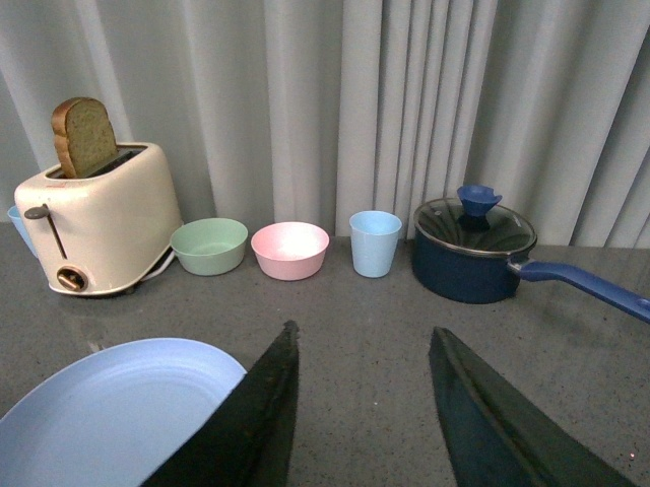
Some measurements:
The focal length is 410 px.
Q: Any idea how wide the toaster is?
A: approx. 21.7 cm
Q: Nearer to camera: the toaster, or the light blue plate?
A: the light blue plate
